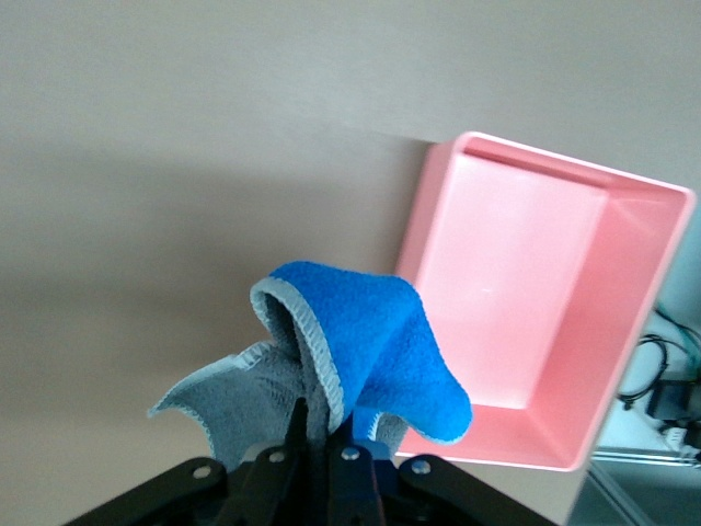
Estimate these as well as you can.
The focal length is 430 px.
Estimate the camera's range to the cloth at pixel x=351, y=351. (Unit: cm)
13.3
Which is at a greater distance from the camera, point x=595, y=130 or point x=445, y=492?
point x=595, y=130
distance from camera to point x=564, y=391 in cm?
50.7
What's the range from the camera to the pink bin at pixel x=548, y=219 in cm?
48.8
Camera distance of point x=58, y=479 in cm?
49.7
From where this photo was taken, how far away is point x=239, y=445 in cm?
16.1
